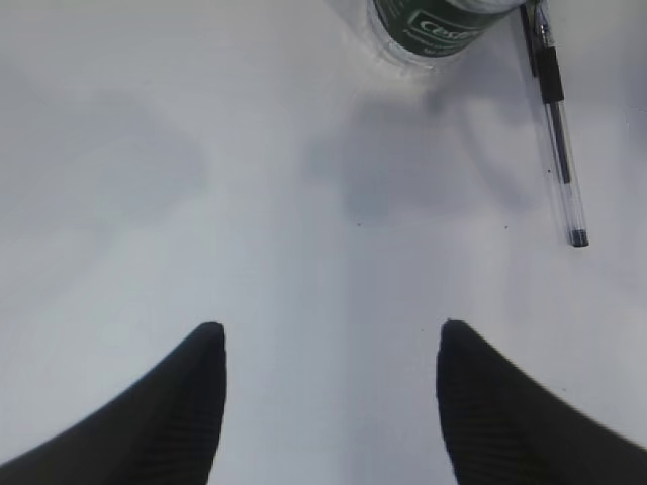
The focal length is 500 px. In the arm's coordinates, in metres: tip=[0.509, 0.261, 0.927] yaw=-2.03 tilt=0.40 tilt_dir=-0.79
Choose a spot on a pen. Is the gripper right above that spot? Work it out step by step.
Pen: pixel (540, 44)
Going straight down, the gripper lands at: (292, 286)
Gap right in the picture ~ 0.134 m
Gap up in the picture ~ 0.134 m
Picture right, in the arm's axes = (cos(yaw), sin(yaw)) = (cos(-2.03), sin(-2.03)) = (-0.443, -0.896)
Picture up, in the arm's axes = (-sin(yaw), cos(yaw)) = (0.896, -0.443)
Move = gap right * picture right + gap up * picture up = 0.134 * (-0.443, -0.896) + 0.134 * (0.896, -0.443) = (0.061, -0.179) m
Goal = tip + move = (0.509, 0.261) + (0.061, -0.179) = (0.570, 0.082) m
Length of the move = sqrt(0.061**2 + (-0.179)**2) = 0.189 m
Lined up (within 0.02 m)? 0.189 >= 0.02, so no
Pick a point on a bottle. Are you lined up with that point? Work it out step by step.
Bottle: pixel (423, 34)
Going straight down, the gripper lands at: (292, 286)
Gap right in the picture ~ 0.052 m
Gap up in the picture ~ 0.117 m
Picture right, in the arm's axes = (cos(yaw), sin(yaw)) = (cos(-2.03), sin(-2.03)) = (-0.443, -0.896)
Picture up, in the arm's axes = (-sin(yaw), cos(yaw)) = (0.896, -0.443)
Move = gap right * picture right + gap up * picture up = 0.052 * (-0.443, -0.896) + 0.117 * (0.896, -0.443) = (0.082, -0.098) m
Goal = tip + move = (0.509, 0.261) + (0.082, -0.098) = (0.591, 0.163) m
Length of the move = sqrt(0.082**2 + (-0.098)**2) = 0.128 m
Lined up (within 0.02 m)? 0.128 >= 0.02, so no
